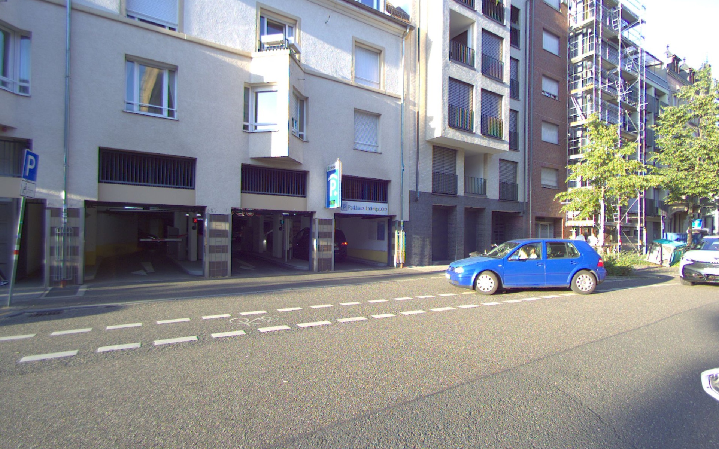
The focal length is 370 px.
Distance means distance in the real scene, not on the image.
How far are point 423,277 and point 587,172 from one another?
8.60m

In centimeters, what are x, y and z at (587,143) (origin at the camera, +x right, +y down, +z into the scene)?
(977, -350, 1599)

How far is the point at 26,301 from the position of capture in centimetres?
790

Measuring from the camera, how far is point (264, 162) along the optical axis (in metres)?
13.2

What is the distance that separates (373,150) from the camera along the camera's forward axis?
51.9ft

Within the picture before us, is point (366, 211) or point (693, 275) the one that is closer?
point (693, 275)

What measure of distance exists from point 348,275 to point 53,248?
8.41 m

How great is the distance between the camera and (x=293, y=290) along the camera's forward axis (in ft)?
32.4

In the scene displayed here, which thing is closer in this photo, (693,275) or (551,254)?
(551,254)

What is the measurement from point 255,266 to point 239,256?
4538mm

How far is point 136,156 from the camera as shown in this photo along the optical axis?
13.7m

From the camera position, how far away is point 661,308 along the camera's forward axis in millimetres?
7201

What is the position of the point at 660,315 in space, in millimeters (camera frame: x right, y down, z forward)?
(5318, 1514, 6580)

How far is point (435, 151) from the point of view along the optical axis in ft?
59.7

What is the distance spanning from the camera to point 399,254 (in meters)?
16.5

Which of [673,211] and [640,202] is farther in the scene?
[673,211]

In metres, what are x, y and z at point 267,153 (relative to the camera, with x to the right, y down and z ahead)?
(-3.25, -2.45, 12.71)

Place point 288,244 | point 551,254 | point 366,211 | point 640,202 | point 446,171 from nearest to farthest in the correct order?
1. point 551,254
2. point 366,211
3. point 288,244
4. point 446,171
5. point 640,202

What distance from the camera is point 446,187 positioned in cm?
1847

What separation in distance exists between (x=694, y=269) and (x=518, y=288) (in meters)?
6.05

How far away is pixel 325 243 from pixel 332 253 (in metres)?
3.08

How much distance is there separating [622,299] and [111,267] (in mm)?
16073

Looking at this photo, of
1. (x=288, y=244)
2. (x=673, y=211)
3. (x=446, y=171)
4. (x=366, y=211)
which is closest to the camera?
(x=366, y=211)
